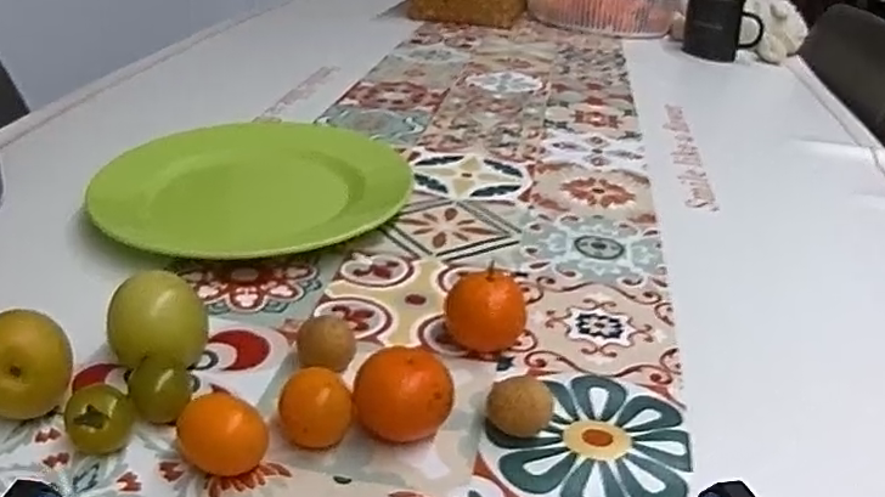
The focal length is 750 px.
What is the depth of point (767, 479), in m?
0.281
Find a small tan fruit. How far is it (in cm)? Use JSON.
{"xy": [519, 405], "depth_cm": 29.8}
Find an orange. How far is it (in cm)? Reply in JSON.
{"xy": [404, 394], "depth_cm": 29.0}
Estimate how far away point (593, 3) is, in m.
1.036
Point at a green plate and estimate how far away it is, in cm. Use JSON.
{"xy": [235, 191], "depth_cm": 51.1}
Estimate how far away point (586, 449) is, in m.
0.301
